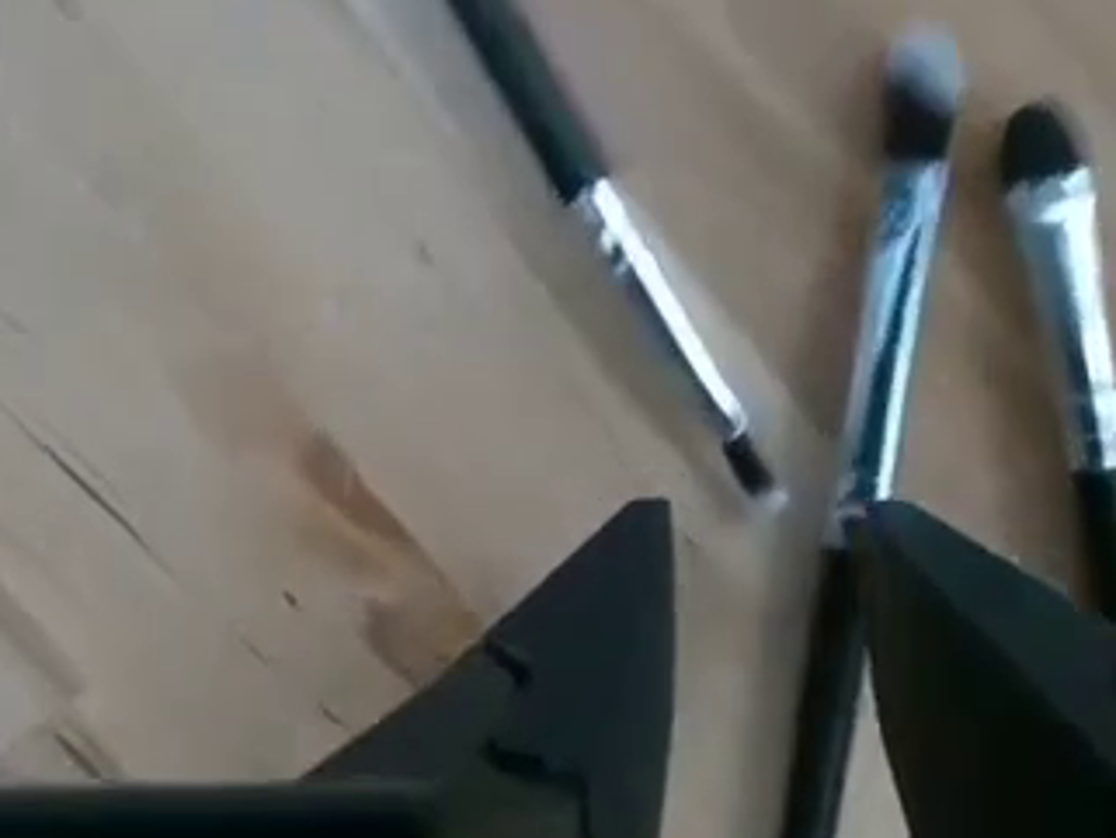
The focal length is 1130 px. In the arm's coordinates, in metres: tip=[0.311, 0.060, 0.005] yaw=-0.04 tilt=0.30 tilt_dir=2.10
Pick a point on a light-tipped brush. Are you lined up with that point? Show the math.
Light-tipped brush: at (877, 293)
Going straight down, the gripper lands at: (794, 501)
Offset right in the image ≈ 0.008 m
Offset up in the image ≈ 0.022 m
Image right, in the arm's axes = (cos(yaw), sin(yaw)) = (cos(-0.04), sin(-0.04)) = (0.999, -0.040)
Image up, in the arm's axes = (-sin(yaw), cos(yaw)) = (0.040, 0.999)
Move = offset right × image right + offset up × image up = 0.008 × (0.999, -0.040) + 0.022 × (0.040, 0.999) = (0.009, 0.022) m
Goal = tip + move = (0.311, 0.060) + (0.009, 0.022) = (0.320, 0.082) m
Distance to move = √(0.009² + 0.022²) = 0.024 m
Lined up (within 0.02 m)? 0.024 ≥ 0.02, so no
